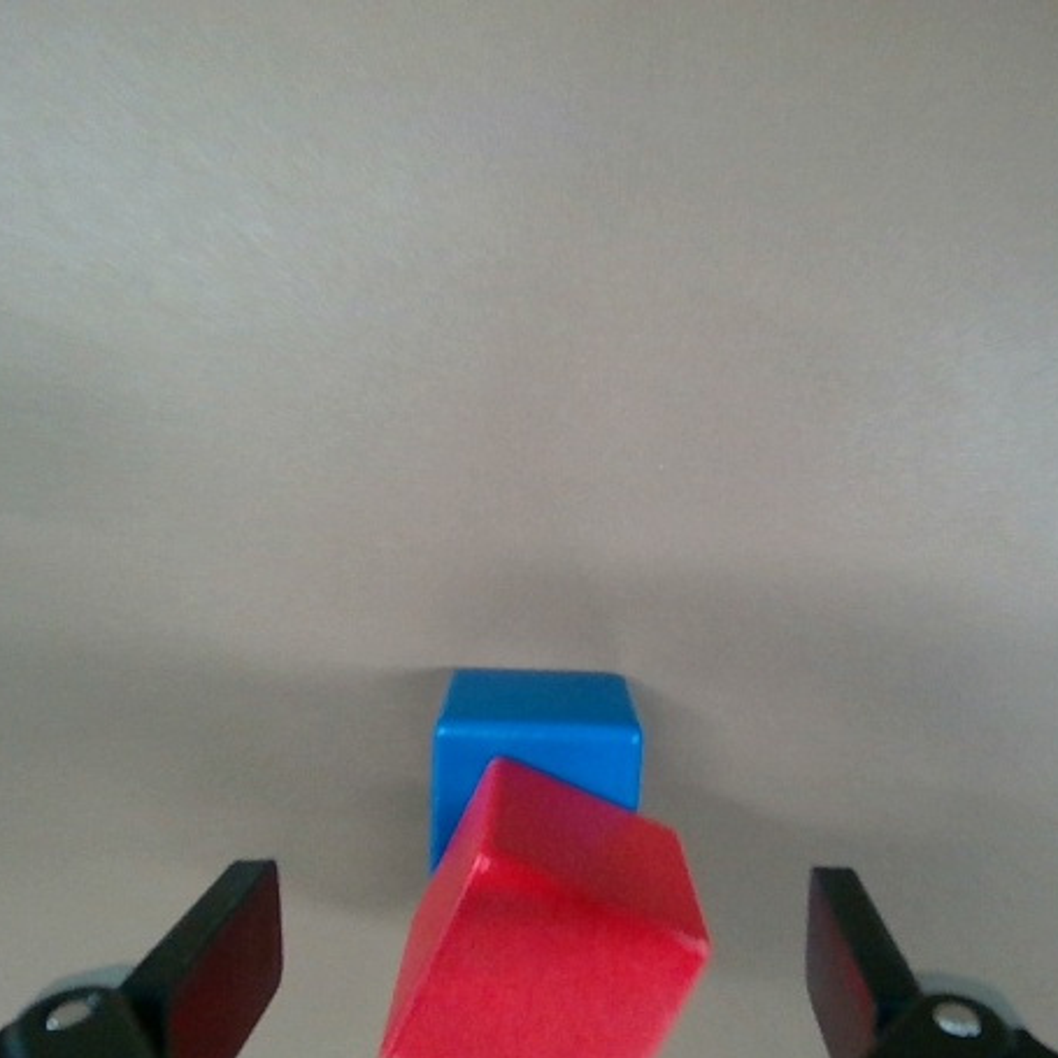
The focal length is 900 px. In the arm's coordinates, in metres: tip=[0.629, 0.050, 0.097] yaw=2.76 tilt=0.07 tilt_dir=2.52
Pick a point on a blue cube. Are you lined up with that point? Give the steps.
Blue cube: pixel (538, 740)
Where the gripper would land: (553, 889)
Gap right in the picture: about -0.002 m
Gap up in the picture: about 0.011 m
Picture right, in the arm's axes = (cos(yaw), sin(yaw)) = (cos(2.76), sin(2.76)) = (-0.928, 0.372)
Picture up, in the arm's axes = (-sin(yaw), cos(yaw)) = (-0.372, -0.928)
Move = gap right * picture right + gap up * picture up = -0.002 * (-0.928, 0.372) + 0.011 * (-0.372, -0.928) = (-0.002, -0.011) m
New position = tip + move = (0.629, 0.050) + (-0.002, -0.011) = (0.627, 0.039) m
Length of the move = sqrt((-0.002)^2 + (-0.011)^2) = 0.011 m
Lined up (within 0.02 m)? 0.011 < 0.02, so yes
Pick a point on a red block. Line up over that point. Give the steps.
Red block: pixel (542, 949)
Where the gripper would land: (553, 889)
Gap right in the picture: about -0.002 m
Gap up in the picture: about -0.011 m
Picture right, in the arm's axes = (cos(yaw), sin(yaw)) = (cos(2.76), sin(2.76)) = (-0.928, 0.372)
Picture up, in the arm's axes = (-sin(yaw), cos(yaw)) = (-0.372, -0.928)
Move = gap right * picture right + gap up * picture up = -0.002 * (-0.928, 0.372) + (-0.011) * (-0.372, -0.928) = (0.006, 0.009) m
New position = tip + move = (0.629, 0.050) + (0.006, 0.009) = (0.635, 0.059) m
Length of the move = sqrt(0.006^2 + 0.009^2) = 0.011 m
Lined up already (within 0.02 m)? 0.011 < 0.02, so yes
